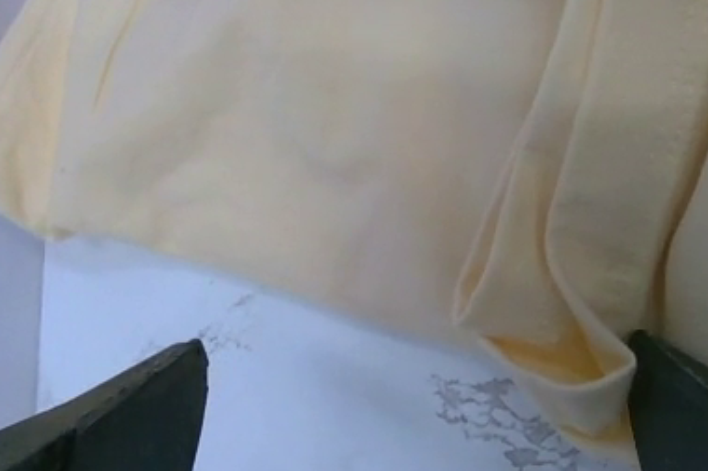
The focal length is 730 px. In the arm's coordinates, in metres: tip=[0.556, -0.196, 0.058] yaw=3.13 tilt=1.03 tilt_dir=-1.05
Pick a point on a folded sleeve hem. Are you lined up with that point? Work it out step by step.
Folded sleeve hem: at (580, 328)
Going straight down, the gripper lands at: (474, 344)
Gap right in the picture ≈ 0.026 m
Gap up in the picture ≈ 0.006 m
Picture right, in the arm's axes = (cos(yaw), sin(yaw)) = (cos(3.13), sin(3.13)) = (-1.000, 0.012)
Picture up, in the arm's axes = (-sin(yaw), cos(yaw)) = (-0.012, -1.000)
Move = gap right · picture right + gap up · picture up = 0.026 · (-1.000, 0.012) + 0.006 · (-0.012, -1.000) = (-0.026, -0.006) m
Goal = tip + move = (0.556, -0.196) + (-0.026, -0.006) = (0.530, -0.202) m
Distance to move = √((-0.026)² + (-0.006)²) = 0.027 m
Lined up (within 0.02 m)? 0.027 ≥ 0.02, so no
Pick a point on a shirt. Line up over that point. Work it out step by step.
Shirt: at (375, 60)
Going straight down, the gripper lands at: (474, 344)
Gap right in the picture ≈ -0.032 m
Gap up in the picture ≈ 0.069 m
Picture right, in the arm's axes = (cos(yaw), sin(yaw)) = (cos(3.13), sin(3.13)) = (-1.000, 0.012)
Picture up, in the arm's axes = (-sin(yaw), cos(yaw)) = (-0.012, -1.000)
Move = gap right · picture right + gap up · picture up = -0.032 · (-1.000, 0.012) + 0.069 · (-0.012, -1.000) = (0.031, -0.069) m
Goal = tip + move = (0.556, -0.196) + (0.031, -0.069) = (0.587, -0.265) m
Distance to move = √(0.031² + (-0.069)²) = 0.076 m
Lined up to begin with (within 0.02 m)? 0.076 ≥ 0.02, so no
